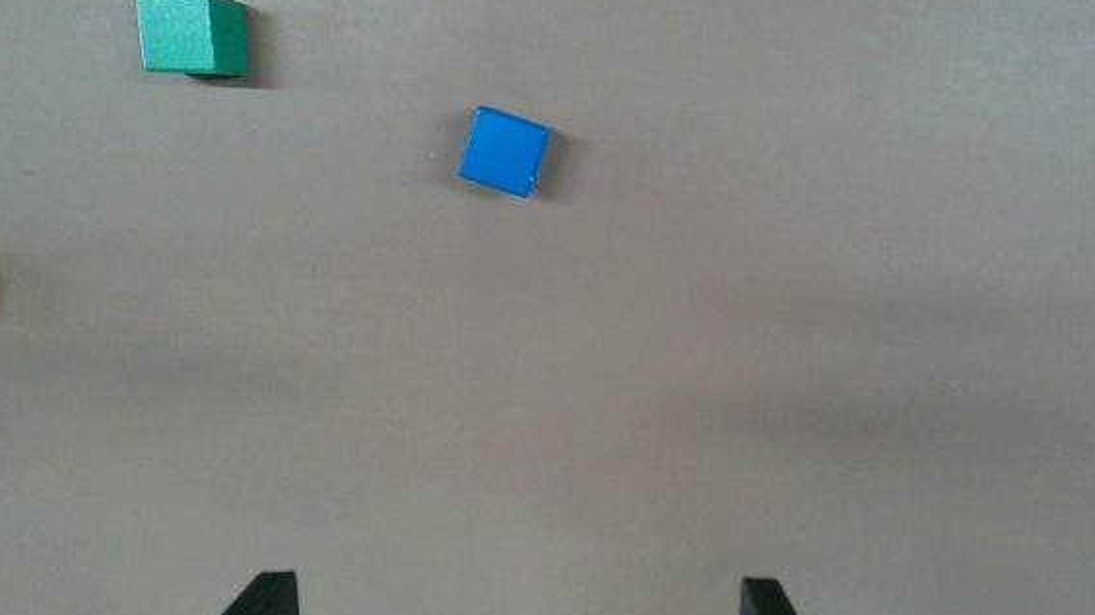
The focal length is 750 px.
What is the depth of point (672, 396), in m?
0.602
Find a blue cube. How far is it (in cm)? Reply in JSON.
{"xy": [505, 144], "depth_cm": 50.8}
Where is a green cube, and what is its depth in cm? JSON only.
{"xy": [191, 32], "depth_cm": 48.4}
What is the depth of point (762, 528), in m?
0.633
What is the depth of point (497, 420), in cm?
61.0
